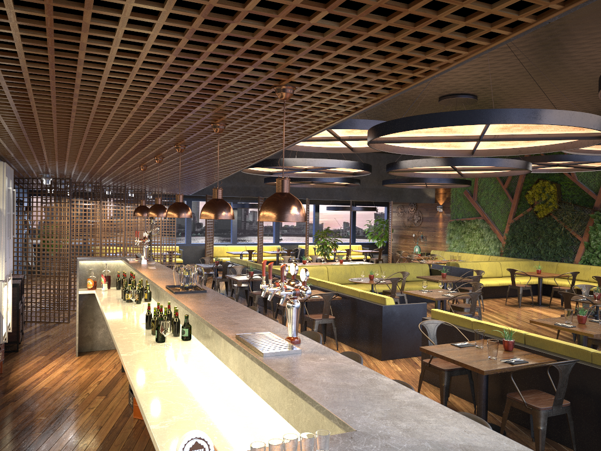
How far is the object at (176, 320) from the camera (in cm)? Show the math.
Edges: (176, 307), (176, 336)
Actual span ≈ 26.7 cm
Span in pixels = 336 − 307 = 29 px
Focal length ≈ 520 px
Depth = focal length × actual span ÷ span in pixels = 520 × 26.7 ÷ 29 = 478.8 cm
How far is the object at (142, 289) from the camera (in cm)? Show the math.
Edges: (141, 278), (142, 298)
Actual span ≈ 26.5 cm
Span in pixels = √((142 − 141)² + (298 − 278)²) = 20 px
Depth = focal length × actual span ÷ span in pixels = 520 × 26.5 ÷ 20 = 689.0 cm
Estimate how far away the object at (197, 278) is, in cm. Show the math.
Edges: (196, 264), (196, 290)
Actual span ≈ 22.0 cm
Span in pixels = 290 − 264 = 26 px
Depth = focal length × actual span ÷ span in pixels = 520 × 22.0 ÷ 26 = 440.0 cm
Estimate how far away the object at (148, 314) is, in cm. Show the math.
Edges: (148, 302), (148, 327)
Actual span ≈ 25.2 cm
Span in pixels = 327 − 302 = 25 px
Depth = focal length × actual span ÷ span in pixels = 520 × 25.2 ÷ 25 = 524.2 cm
